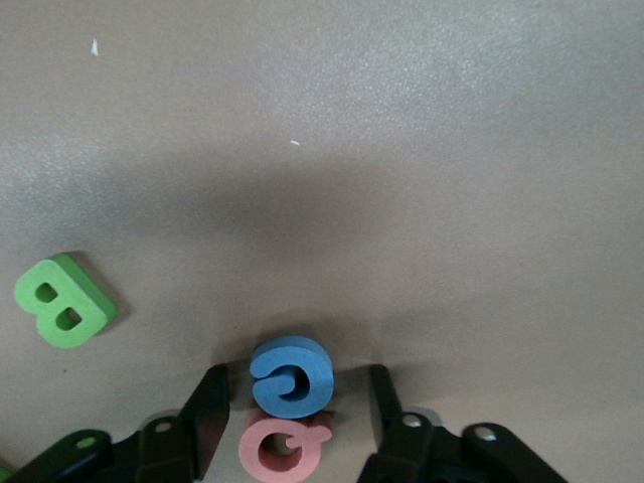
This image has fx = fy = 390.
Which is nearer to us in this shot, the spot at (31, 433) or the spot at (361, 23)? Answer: The spot at (361, 23) is nearer.
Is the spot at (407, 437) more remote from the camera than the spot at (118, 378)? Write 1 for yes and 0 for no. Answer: 0
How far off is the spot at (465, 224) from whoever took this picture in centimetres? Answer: 13.8 centimeters from the camera.
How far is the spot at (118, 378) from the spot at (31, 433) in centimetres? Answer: Straight line: 4.7 centimeters.
